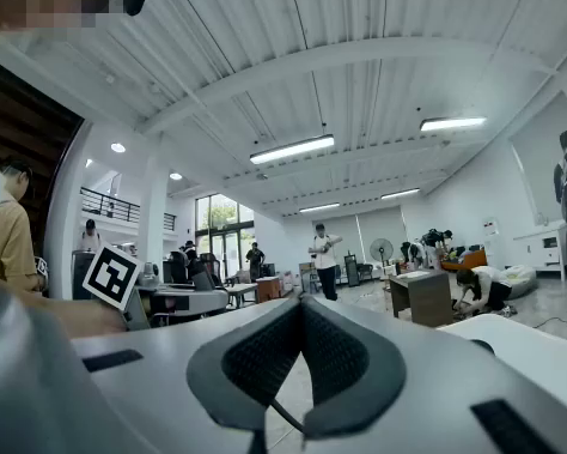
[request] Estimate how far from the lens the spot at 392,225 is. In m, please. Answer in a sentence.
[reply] The spot at 392,225 has a depth from the camera of 4.73 meters.
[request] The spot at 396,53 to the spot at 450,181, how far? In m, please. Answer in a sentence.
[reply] The distance separating the spot at 396,53 and the spot at 450,181 is roughly 4.29 meters.
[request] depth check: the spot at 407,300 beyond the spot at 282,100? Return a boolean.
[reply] True
